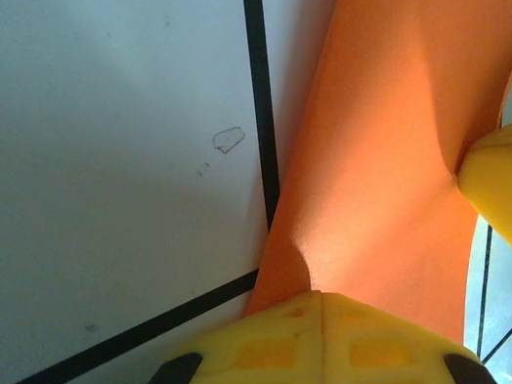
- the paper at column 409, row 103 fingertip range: 5.7 centimeters
